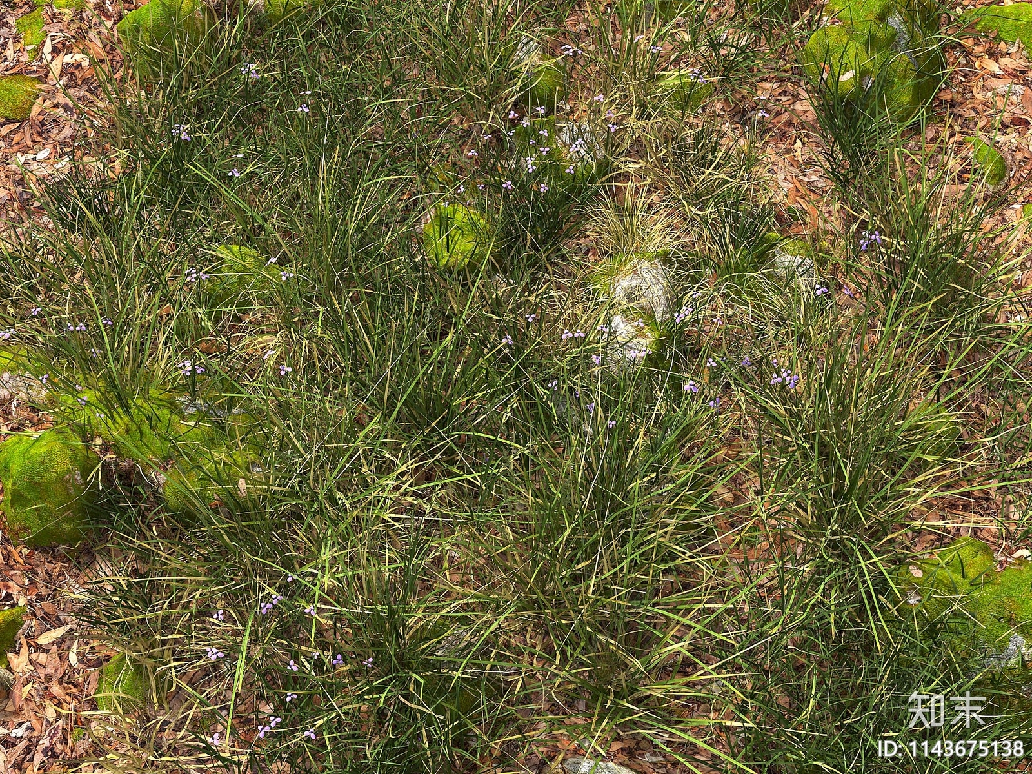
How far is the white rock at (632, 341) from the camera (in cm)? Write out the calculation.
Endpoints: (607, 340), (658, 340)
Actual size ~ 21.2 cm
Apparent size = 658 - 607 = 51 px
Focal length ~ 850 px
Distance from the camera = focal length * actual size / apparent size = 850 * 21.2 / 51 = 353.3 cm
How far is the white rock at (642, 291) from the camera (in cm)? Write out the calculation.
Endpoints: (656, 261), (657, 321)
Actual size ~ 27.0 cm
Apparent size = sqrt((657 - 656)**2 + (321 - 261)**2) = 60 px
Distance from the camera = focal length * actual size / apparent size = 850 * 27.0 / 60 = 382.5 cm
